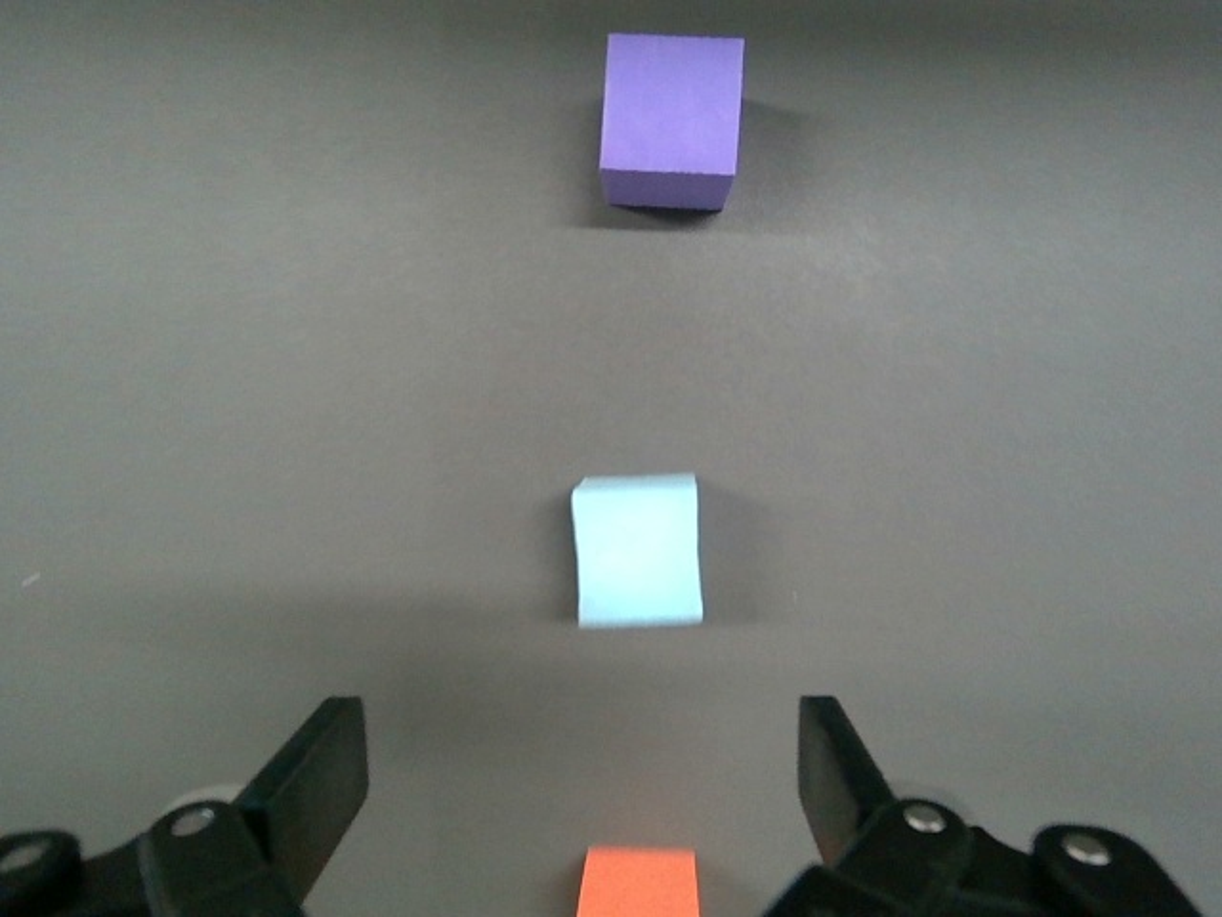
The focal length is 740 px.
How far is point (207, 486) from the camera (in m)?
0.411
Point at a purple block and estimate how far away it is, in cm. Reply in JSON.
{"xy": [669, 119], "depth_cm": 32.9}
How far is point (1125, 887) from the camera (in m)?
0.089
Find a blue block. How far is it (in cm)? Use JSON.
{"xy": [640, 551], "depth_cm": 34.8}
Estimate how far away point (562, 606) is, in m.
0.405
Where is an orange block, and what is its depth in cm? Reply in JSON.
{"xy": [640, 885], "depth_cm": 38.4}
